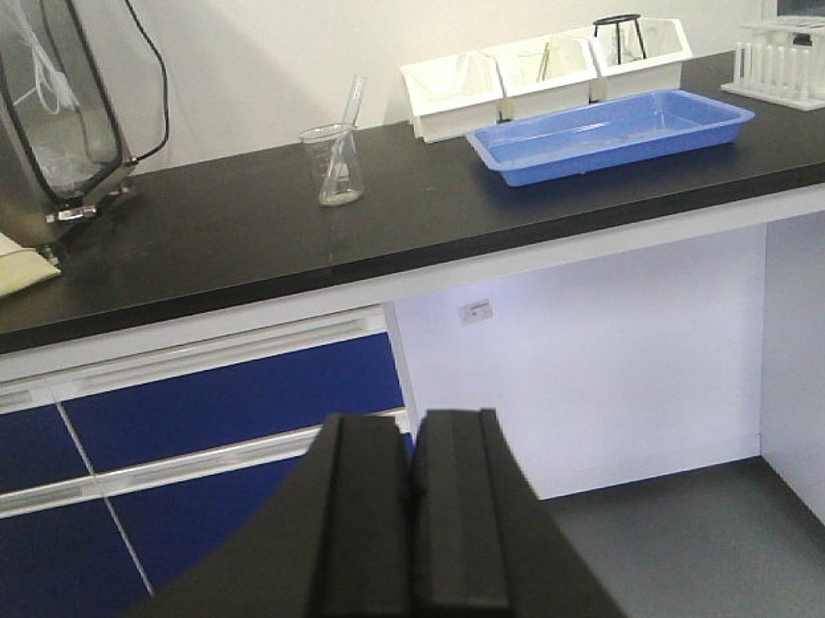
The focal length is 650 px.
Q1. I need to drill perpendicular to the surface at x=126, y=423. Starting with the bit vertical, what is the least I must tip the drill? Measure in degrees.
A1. 87

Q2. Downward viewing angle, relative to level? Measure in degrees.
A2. 27

